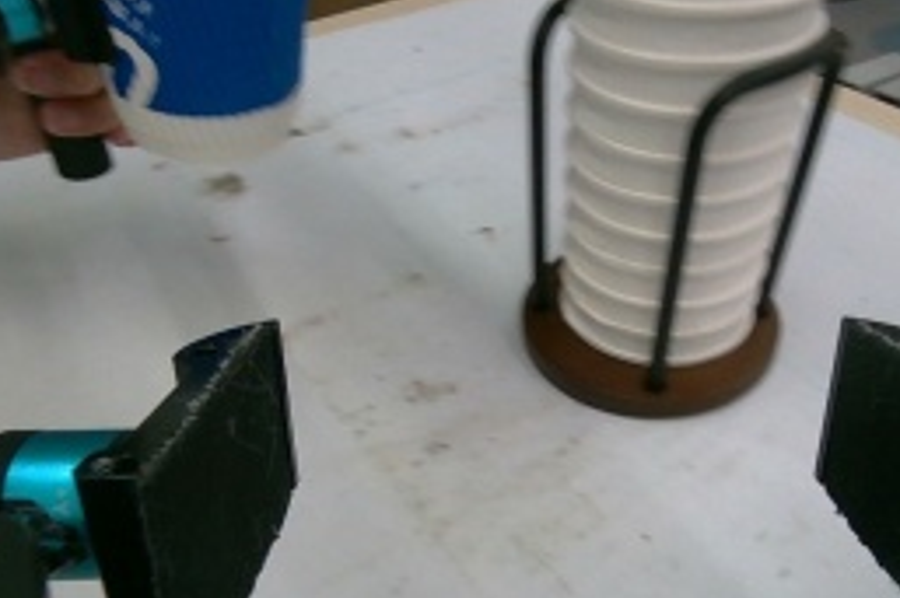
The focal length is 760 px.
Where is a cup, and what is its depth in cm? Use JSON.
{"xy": [204, 68], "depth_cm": 21.7}
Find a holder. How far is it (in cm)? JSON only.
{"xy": [660, 389], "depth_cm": 28.4}
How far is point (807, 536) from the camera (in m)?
0.25
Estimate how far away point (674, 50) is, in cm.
21.2
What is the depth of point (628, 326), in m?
0.28
